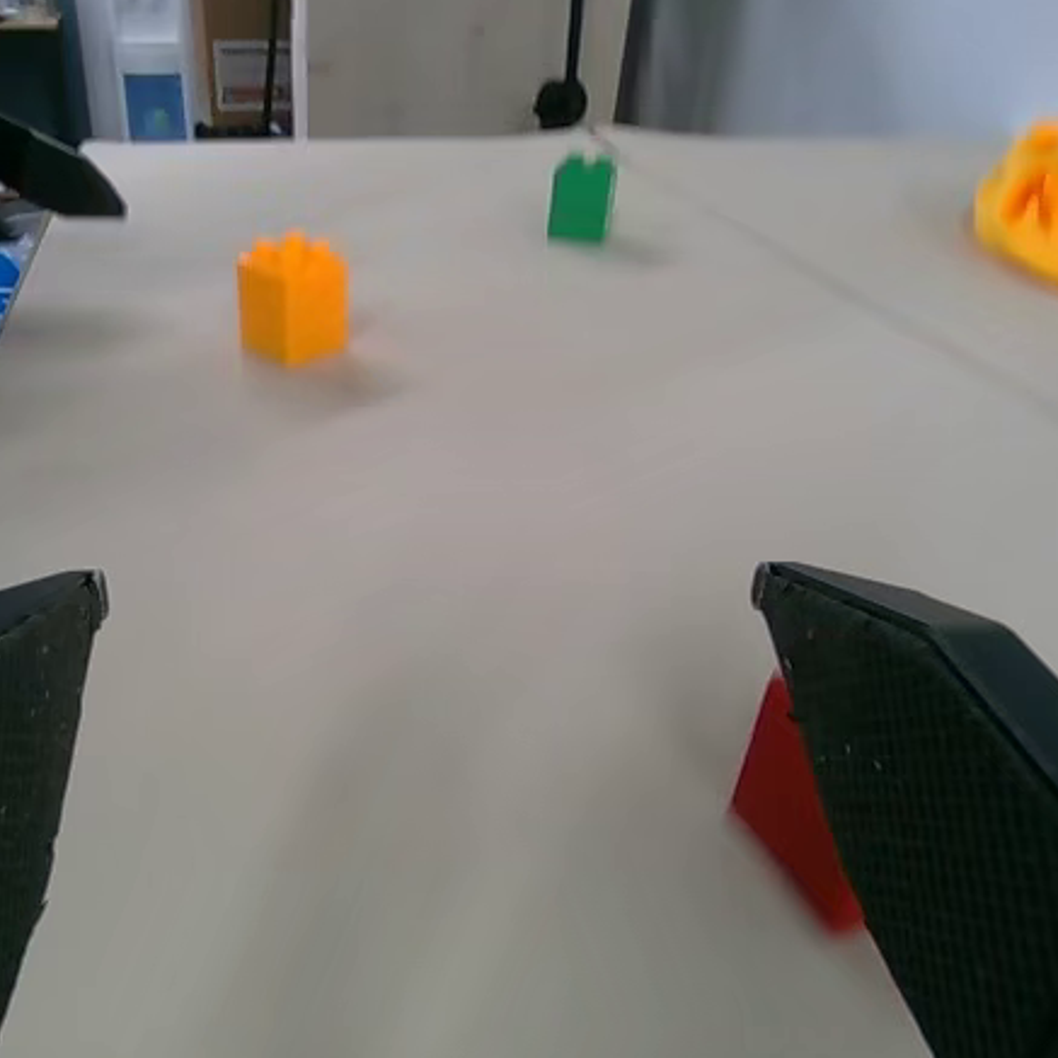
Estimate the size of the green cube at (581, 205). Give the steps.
Real size ≈ 4.6 cm
Edge pixels: (577, 241), (587, 157)
Size in the image = √((587 - 577)² + (241 - 157)²) = 85 px
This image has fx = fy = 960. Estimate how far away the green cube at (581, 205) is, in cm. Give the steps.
Depth = focal length · real size / size in the image = 960 · 4.6 / 85 = 52.0 cm
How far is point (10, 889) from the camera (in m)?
0.076
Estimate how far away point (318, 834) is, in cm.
19.1
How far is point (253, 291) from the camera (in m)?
0.372
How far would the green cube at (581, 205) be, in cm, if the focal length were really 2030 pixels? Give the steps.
Depth = focal length · real size / size in the image = 2030 · 4.6 / 85 = 109.9 cm
